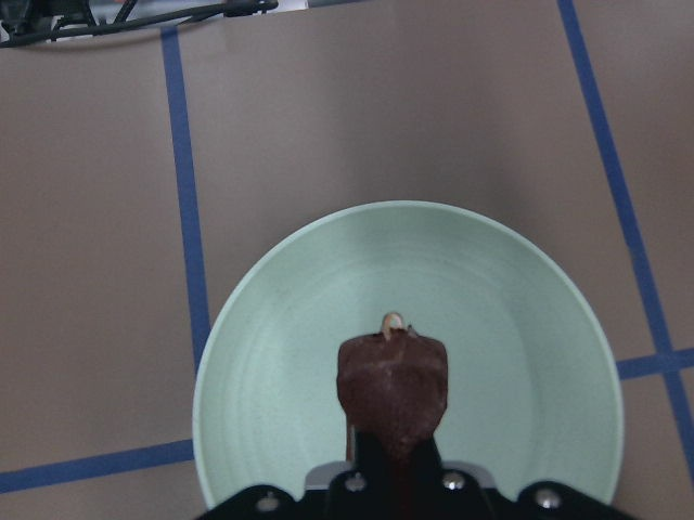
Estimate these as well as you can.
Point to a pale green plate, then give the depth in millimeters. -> column 499, row 281, 262 mm
